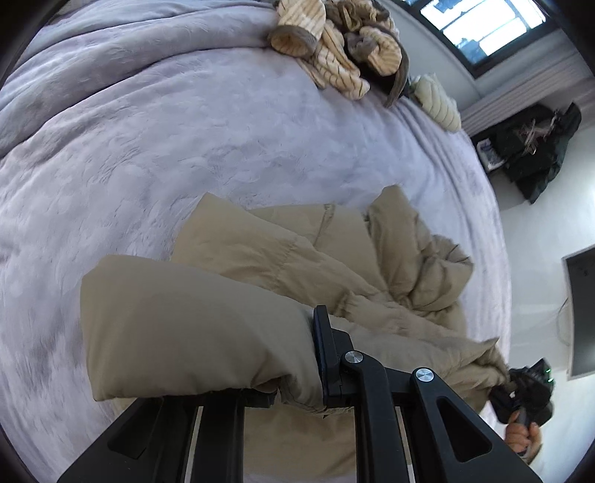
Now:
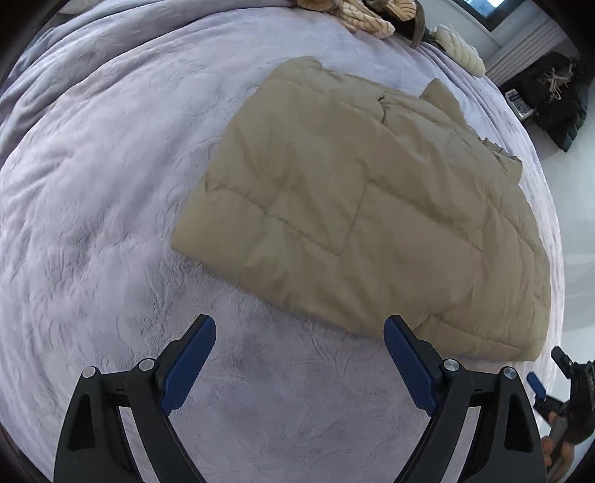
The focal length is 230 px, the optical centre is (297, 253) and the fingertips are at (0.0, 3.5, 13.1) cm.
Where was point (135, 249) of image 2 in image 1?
[86, 381]
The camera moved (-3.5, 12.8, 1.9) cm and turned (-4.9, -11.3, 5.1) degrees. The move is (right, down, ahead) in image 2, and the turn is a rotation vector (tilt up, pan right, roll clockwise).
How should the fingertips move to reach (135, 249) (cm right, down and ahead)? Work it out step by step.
Same point in image 1: (86, 381)
Lens distortion: too large to triangulate
Depth ≈ 14.4 cm
Right of the camera ≈ -12.4 cm
Down from the camera ≈ -0.3 cm
From the fingertips = (right, down, depth) - fingertips = (-12.4, -0.3, 14.4) - (0.0, 3.5, 13.1) = (-12.4, -3.8, 1.3) cm
Would closing now pinch that exact spot? no
